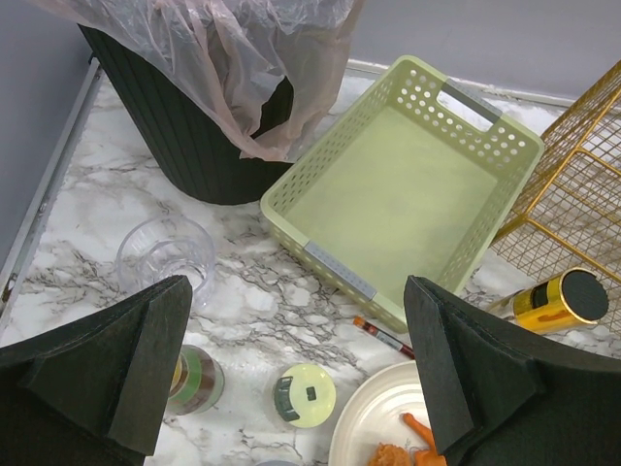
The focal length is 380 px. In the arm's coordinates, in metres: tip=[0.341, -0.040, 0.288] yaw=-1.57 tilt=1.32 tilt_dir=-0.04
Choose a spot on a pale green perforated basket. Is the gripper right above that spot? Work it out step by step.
Pale green perforated basket: at (406, 191)
Going straight down, the gripper lands at: (269, 368)
Error right in the image ≈ 0.165 m
Error up in the image ≈ 0.221 m
Image right, in the arm's axes = (cos(yaw), sin(yaw)) = (cos(-1.57), sin(-1.57)) = (0.001, -1.000)
Image up, in the arm's axes = (-sin(yaw), cos(yaw)) = (1.000, 0.001)
Move = error right · image right + error up · image up = 0.165 · (0.001, -1.000) + 0.221 · (1.000, 0.001) = (0.221, -0.165) m
Target = tip + move = (0.341, -0.040) + (0.221, -0.165) = (0.562, -0.205) m
Length of the move = √(0.221² + (-0.165)²) = 0.276 m
Lined up (within 0.02 m)? 0.276 ≥ 0.02, so no
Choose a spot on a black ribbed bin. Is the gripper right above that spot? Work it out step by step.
Black ribbed bin: at (197, 157)
Going straight down, the gripper lands at: (269, 368)
Error right in the image ≈ -0.081 m
Error up in the image ≈ 0.175 m
Image right, in the arm's axes = (cos(yaw), sin(yaw)) = (cos(-1.57), sin(-1.57)) = (0.001, -1.000)
Image up, in the arm's axes = (-sin(yaw), cos(yaw)) = (1.000, 0.001)
Move = error right · image right + error up · image up = -0.081 · (0.001, -1.000) + 0.175 · (1.000, 0.001) = (0.175, 0.081) m
Target = tip + move = (0.341, -0.040) + (0.175, 0.081) = (0.516, 0.041) m
Length of the move = √(0.175² + 0.081²) = 0.193 m
Lined up (within 0.02 m)? 0.193 ≥ 0.02, so no
